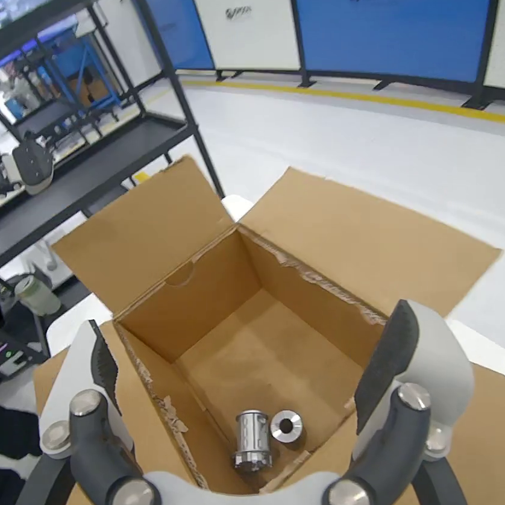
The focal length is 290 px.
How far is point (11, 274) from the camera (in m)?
1.170
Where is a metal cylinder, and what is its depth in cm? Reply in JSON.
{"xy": [252, 455], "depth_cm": 33.5}
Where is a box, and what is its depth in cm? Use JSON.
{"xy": [267, 311], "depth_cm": 51.4}
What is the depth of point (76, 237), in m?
0.384
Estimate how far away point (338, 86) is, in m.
2.529
